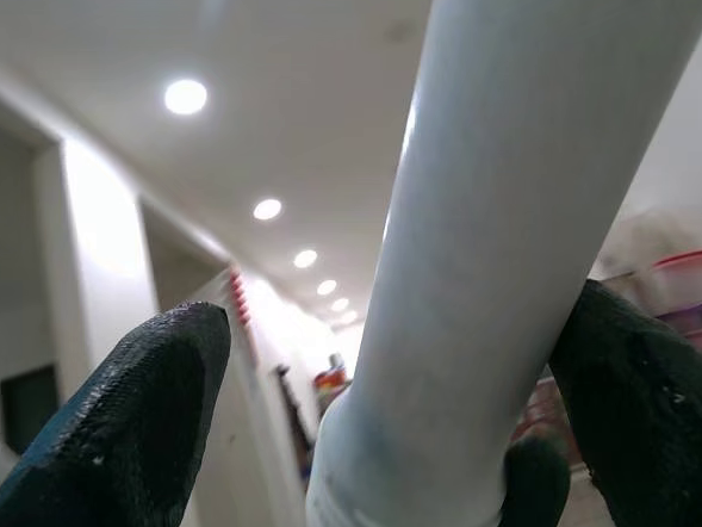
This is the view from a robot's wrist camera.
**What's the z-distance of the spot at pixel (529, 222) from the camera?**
Looks like 6.6 cm.

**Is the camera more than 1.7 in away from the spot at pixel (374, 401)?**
Yes.

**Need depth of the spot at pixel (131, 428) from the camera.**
Approximately 6.3 cm.

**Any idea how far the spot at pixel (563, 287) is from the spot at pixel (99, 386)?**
It's about 6.9 cm.

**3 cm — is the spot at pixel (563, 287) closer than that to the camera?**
No.

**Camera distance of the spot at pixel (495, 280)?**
I'd estimate 7.1 cm.

